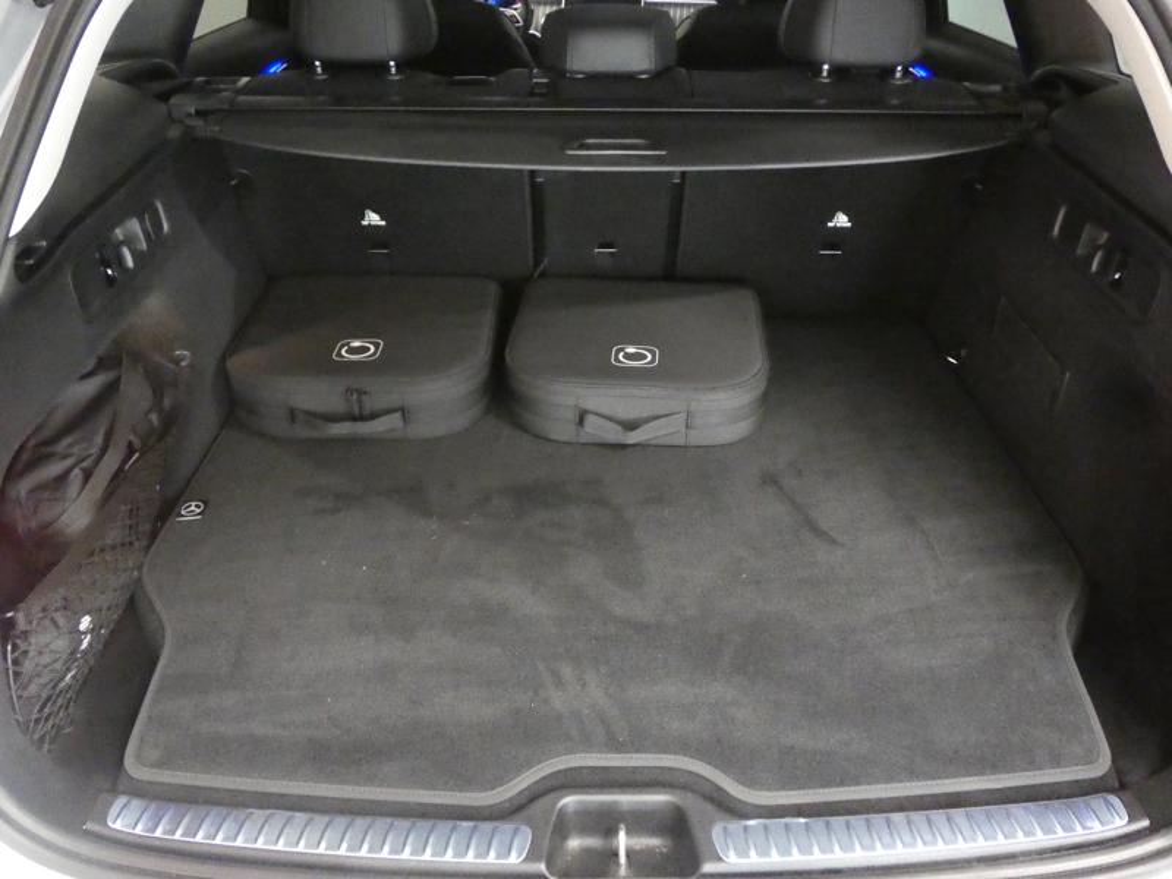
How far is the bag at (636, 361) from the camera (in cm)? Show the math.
Edge pixels: (505, 357), (768, 367)
Physical size ≈ 40.0 cm
Apparent size = √((768 − 505)² + (367 − 357)²) = 263 px
Focal length ≈ 1010 px
Depth = focal length × physical size ÷ apparent size = 1010 × 40.0 ÷ 263 = 153.6 cm
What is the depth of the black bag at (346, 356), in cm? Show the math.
Edge pixels: (227, 359), (492, 359)
Physical size ≈ 40.5 cm
Apparent size = 492 − 227 = 265 px
Depth = focal length × physical size ÷ apparent size = 1010 × 40.5 ÷ 265 = 154.4 cm
